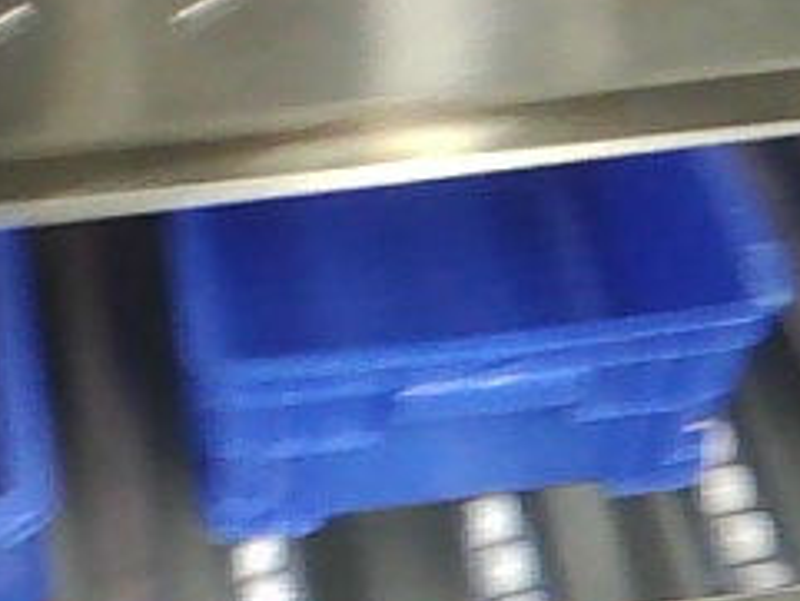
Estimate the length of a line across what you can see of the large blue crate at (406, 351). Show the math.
Real size ~ 31.0 cm
Endpoints: (190, 378), (780, 307)
Apparent size = sqrt((780 - 190)**2 + (378 - 307)**2) = 594 px
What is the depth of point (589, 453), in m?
0.99
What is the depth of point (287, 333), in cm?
101.0
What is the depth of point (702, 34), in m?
0.49
